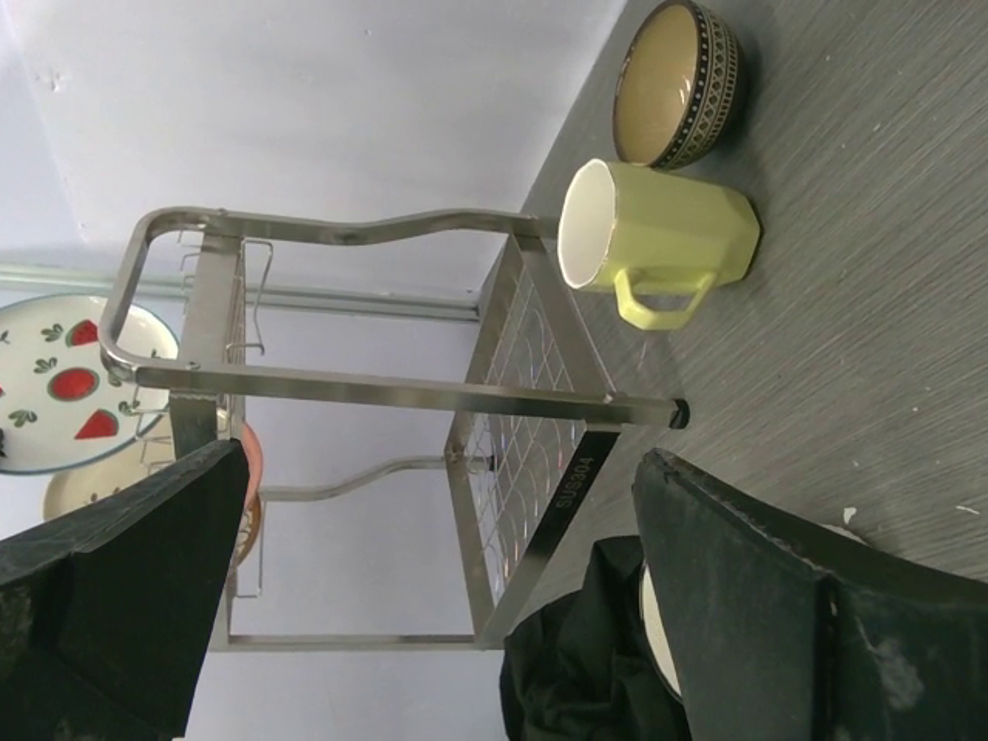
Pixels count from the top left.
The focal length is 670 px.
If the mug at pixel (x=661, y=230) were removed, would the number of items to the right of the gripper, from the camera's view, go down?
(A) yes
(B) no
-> (A)
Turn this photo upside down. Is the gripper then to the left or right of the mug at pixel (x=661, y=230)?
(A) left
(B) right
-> (B)
